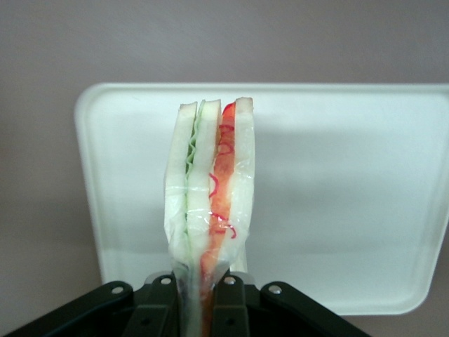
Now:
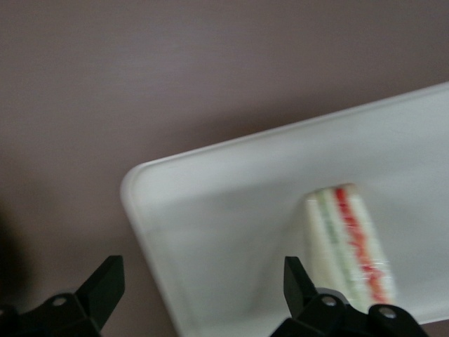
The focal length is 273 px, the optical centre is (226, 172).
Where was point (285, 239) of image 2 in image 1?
hidden
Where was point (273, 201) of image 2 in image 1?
hidden
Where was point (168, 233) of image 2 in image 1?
[117, 168]
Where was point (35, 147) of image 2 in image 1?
out of view
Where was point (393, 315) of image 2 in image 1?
on the gripper
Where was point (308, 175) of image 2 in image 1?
[271, 143]
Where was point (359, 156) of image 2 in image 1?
[323, 137]
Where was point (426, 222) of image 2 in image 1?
[368, 218]
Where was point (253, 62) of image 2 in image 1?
[245, 12]
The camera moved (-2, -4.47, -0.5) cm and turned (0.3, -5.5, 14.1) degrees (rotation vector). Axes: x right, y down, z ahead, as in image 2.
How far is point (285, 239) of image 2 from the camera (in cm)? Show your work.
Match in image 1: hidden, so can't triangulate
Estimated depth ≈ 29.8 cm
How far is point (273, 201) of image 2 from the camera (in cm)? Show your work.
Match in image 1: hidden, so can't triangulate
Estimated depth ≈ 28.5 cm
